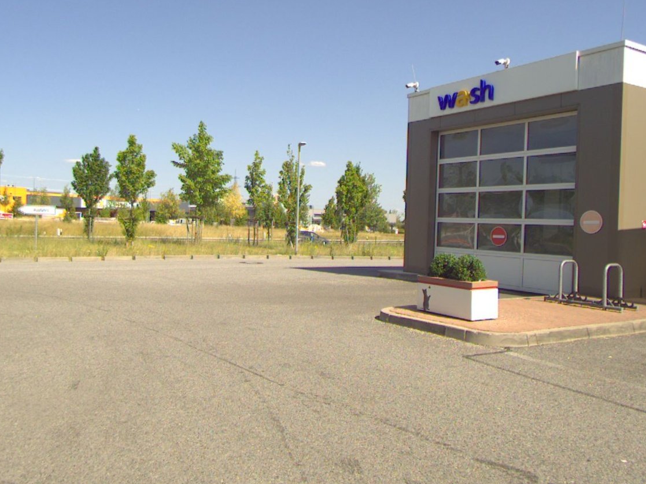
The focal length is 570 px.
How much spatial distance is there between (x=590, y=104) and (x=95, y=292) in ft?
31.6

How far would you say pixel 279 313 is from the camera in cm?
816

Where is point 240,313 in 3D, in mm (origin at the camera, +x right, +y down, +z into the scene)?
(-1224, 1005, 8311)

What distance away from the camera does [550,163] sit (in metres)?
16.5

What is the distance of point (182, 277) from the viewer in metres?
12.8

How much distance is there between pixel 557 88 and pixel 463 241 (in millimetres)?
5546

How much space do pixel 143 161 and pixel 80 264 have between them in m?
12.0

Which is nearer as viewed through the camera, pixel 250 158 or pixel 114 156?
pixel 114 156

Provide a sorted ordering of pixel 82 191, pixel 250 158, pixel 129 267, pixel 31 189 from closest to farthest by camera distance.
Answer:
pixel 129 267
pixel 82 191
pixel 250 158
pixel 31 189

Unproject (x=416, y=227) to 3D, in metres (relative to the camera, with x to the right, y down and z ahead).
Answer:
(2.24, -0.37, 14.59)

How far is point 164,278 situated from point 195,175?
1778 centimetres

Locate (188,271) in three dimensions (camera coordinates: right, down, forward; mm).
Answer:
(-3420, 713, 14056)

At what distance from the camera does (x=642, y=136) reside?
11.3 meters

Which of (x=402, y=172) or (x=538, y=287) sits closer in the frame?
(x=538, y=287)

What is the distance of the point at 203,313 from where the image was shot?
8021mm

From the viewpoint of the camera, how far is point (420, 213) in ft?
47.5

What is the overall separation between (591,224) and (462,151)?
5.47 m

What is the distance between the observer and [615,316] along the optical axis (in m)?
8.35

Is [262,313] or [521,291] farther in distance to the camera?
[521,291]

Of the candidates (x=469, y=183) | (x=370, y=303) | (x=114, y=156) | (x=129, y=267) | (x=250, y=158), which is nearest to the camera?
(x=370, y=303)

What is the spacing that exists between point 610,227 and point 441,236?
5251 millimetres

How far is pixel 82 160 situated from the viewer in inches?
1208

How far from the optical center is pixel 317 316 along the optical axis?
838cm
